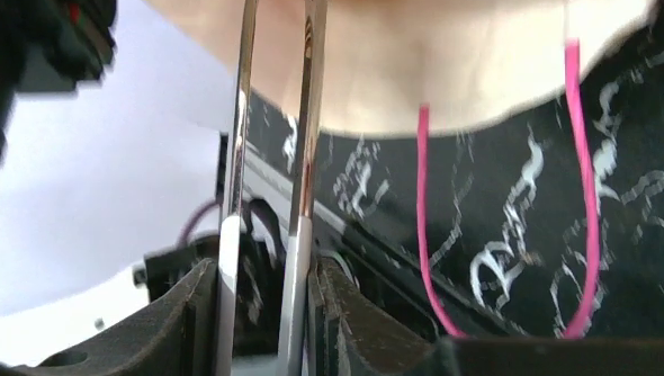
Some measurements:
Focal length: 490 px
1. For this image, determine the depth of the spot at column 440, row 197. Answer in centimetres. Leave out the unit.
29.5
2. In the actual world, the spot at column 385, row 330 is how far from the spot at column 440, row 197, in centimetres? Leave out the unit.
21.5
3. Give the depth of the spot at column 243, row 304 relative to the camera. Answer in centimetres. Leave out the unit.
27.7
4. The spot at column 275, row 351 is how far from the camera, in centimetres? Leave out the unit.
29.5
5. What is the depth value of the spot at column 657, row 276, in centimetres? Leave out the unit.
19.5
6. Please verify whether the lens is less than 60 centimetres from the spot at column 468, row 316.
Yes.
